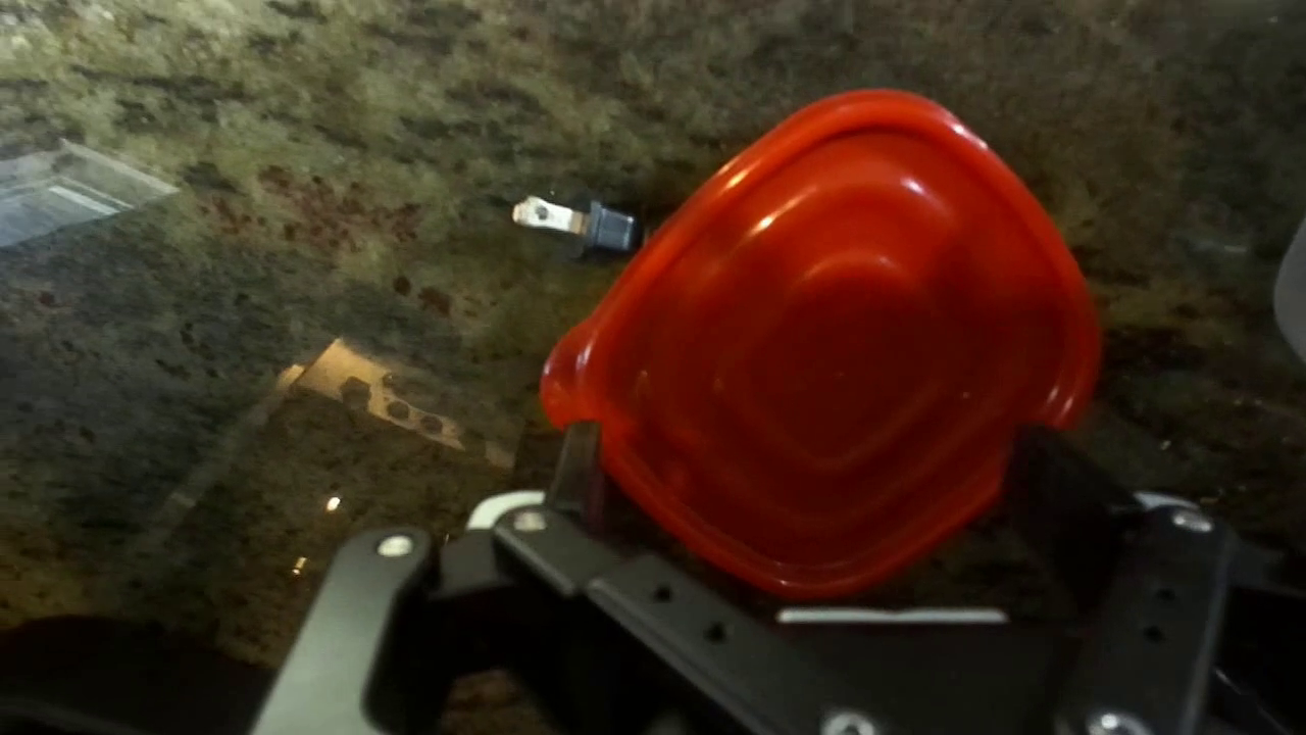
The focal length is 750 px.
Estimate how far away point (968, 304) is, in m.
0.242
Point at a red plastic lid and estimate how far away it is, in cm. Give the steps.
Pixel: (827, 340)
Opposite edges: (665, 527), (1013, 175)
Size in pixels = √((1013 − 665)² + (527 − 175)²) = 495 px
Actual size ≈ 15.5 cm
Distance = focal length × actual size ÷ size in pixels = 750 × 15.5 ÷ 495 = 23.5 cm
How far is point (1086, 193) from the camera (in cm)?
24.3
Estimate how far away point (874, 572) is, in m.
0.278
